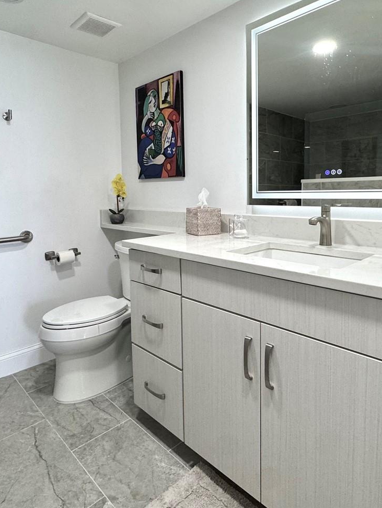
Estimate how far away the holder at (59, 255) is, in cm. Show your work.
Edges: (44, 258), (80, 253)
Actual size ≈ 24.9 cm
Size in pixels = √((80 − 44)² + (258 − 253)²) = 36 px
Focal length ≈ 340 px
Distance from the camera = focal length × actual size / size in pixels = 340 × 24.9 / 36 = 235.2 cm
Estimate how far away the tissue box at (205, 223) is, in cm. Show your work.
Edges: (185, 221), (222, 221)
Actual size ≈ 19.9 cm
Size in pixels = 222 − 185 = 37 px
Distance from the camera = focal length × actual size / size in pixels = 340 × 19.9 / 37 = 182.9 cm
